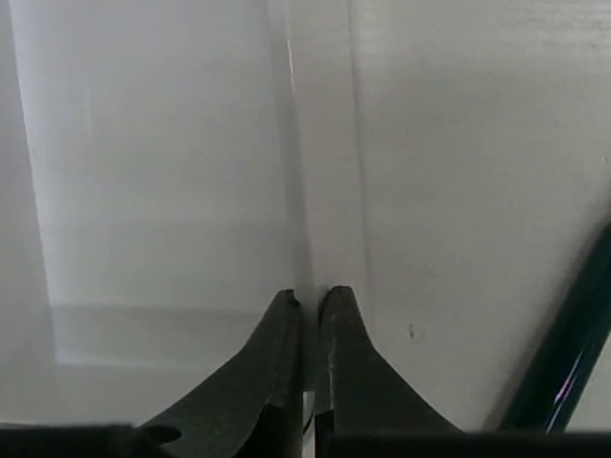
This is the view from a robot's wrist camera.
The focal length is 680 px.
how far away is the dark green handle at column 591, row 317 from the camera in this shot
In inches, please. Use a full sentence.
The distance between the lens and the dark green handle at column 591, row 317 is 6.0 inches.
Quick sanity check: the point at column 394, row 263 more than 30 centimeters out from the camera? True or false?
False
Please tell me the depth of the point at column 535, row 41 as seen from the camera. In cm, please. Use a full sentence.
The camera sees the point at column 535, row 41 at a depth of 15.1 centimeters.
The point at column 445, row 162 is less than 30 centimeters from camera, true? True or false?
True
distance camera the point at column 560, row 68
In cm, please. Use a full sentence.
The point at column 560, row 68 appears at a camera distance of 15.0 centimeters.
